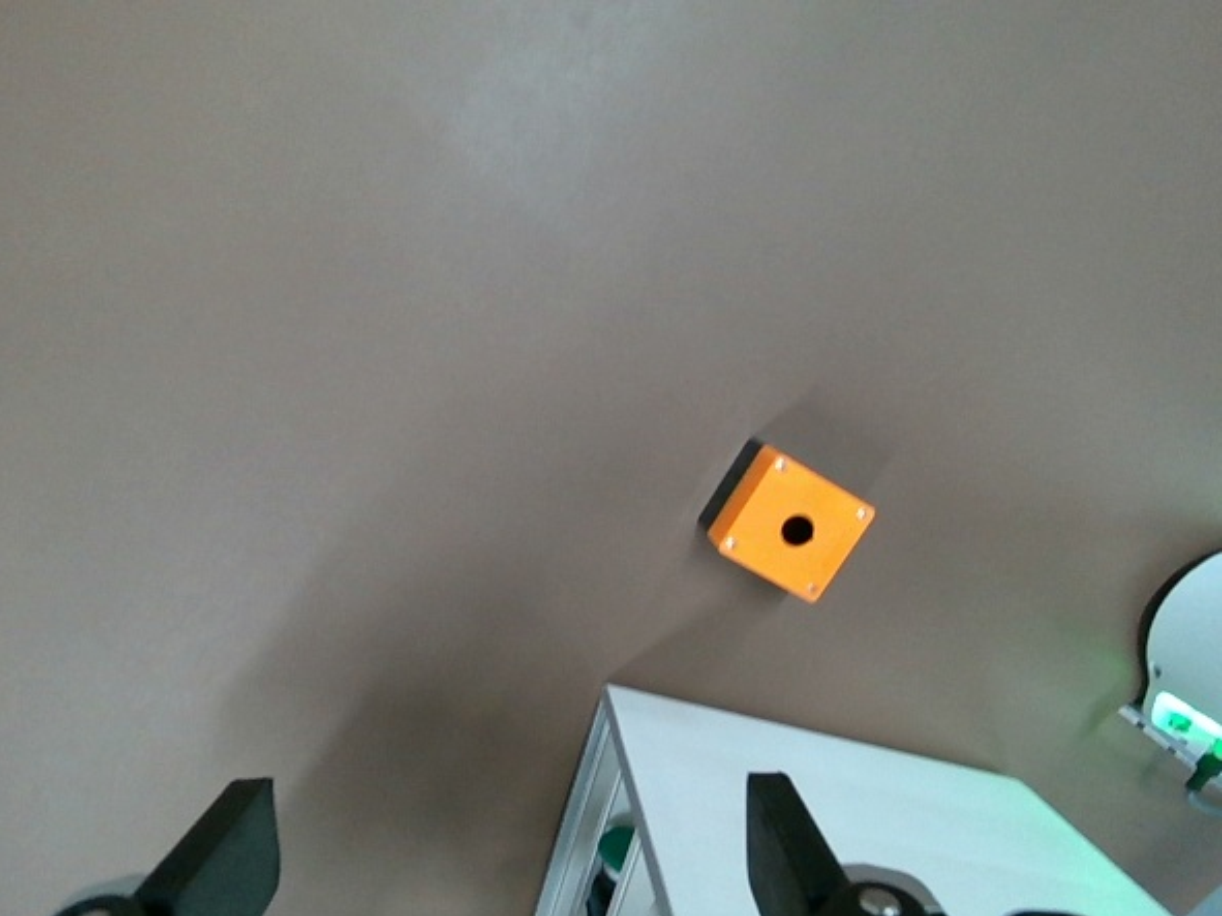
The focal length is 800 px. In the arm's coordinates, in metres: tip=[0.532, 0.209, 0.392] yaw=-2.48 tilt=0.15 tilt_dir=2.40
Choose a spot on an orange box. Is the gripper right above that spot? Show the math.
Orange box: at (782, 522)
Going straight down, the gripper lands at: (528, 436)
Offset right in the picture ≈ 0.160 m
Offset up in the picture ≈ -0.047 m
Picture right, in the arm's axes = (cos(yaw), sin(yaw)) = (cos(-2.48), sin(-2.48)) = (-0.789, -0.614)
Picture up, in the arm's axes = (-sin(yaw), cos(yaw)) = (0.614, -0.789)
Move = offset right × picture right + offset up × picture up = 0.160 × (-0.789, -0.614) + (-0.047) × (0.614, -0.789) = (-0.155, -0.061) m
Goal = tip + move = (0.532, 0.209) + (-0.155, -0.061) = (0.377, 0.148) m
Distance to move = √((-0.155)² + (-0.061)²) = 0.167 m
Lined up (within 0.02 m)? 0.167 ≥ 0.02, so no
